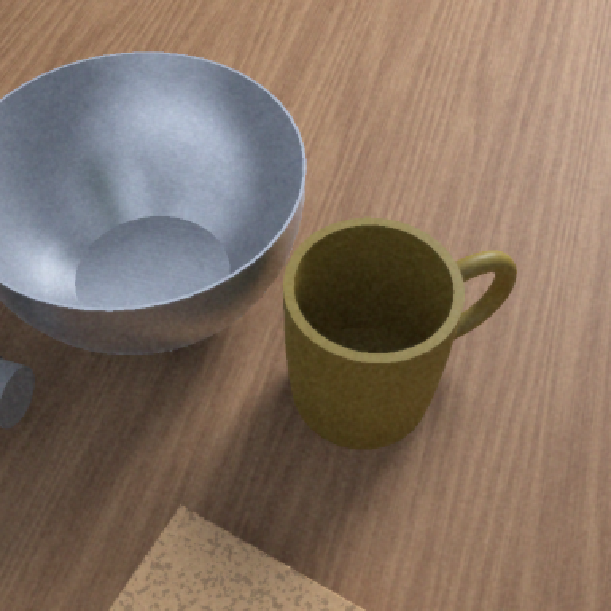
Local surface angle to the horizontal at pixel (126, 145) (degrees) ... 59°
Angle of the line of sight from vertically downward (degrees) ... 35°
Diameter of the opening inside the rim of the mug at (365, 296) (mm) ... 67mm
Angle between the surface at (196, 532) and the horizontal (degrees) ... 0°
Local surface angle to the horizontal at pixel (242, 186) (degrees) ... 54°
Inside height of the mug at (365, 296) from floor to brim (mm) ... 77mm
